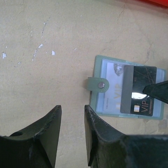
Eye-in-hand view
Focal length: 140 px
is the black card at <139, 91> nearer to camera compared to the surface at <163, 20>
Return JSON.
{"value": true}
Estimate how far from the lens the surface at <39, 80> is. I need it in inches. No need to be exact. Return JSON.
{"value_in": 8}
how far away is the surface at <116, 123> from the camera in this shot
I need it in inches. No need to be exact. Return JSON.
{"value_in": 10}
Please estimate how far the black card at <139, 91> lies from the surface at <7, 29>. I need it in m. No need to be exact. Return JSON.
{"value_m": 0.23}
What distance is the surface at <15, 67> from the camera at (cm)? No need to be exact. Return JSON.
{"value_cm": 20}
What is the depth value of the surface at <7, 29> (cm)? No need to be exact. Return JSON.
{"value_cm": 20}
